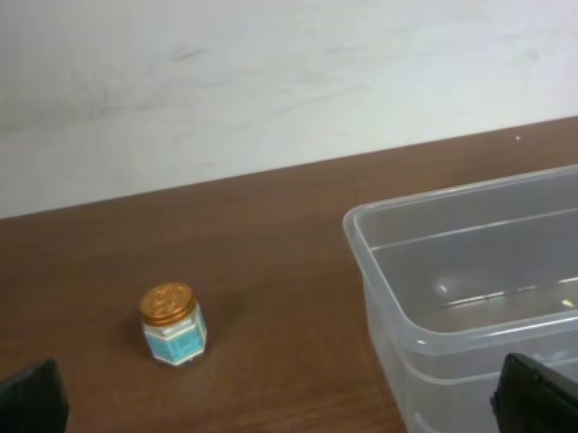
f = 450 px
Along the camera's viewing axis, the spot at (x=476, y=172) is 0.536 meters out.
Looking at the spot at (x=370, y=286) and the spot at (x=485, y=340), the camera sits closer to the spot at (x=485, y=340).
The direct distance between the spot at (x=40, y=57) and the spot at (x=476, y=172) works out to 0.535 meters.
The actual distance between the spot at (x=485, y=340) and the spot at (x=182, y=267) is close to 0.315 meters.
The range from the camera to the spot at (x=519, y=33) is 0.584 meters.
In the real scene, the spot at (x=370, y=286) and the spot at (x=438, y=397) are separated by 0.063 meters, point to point.
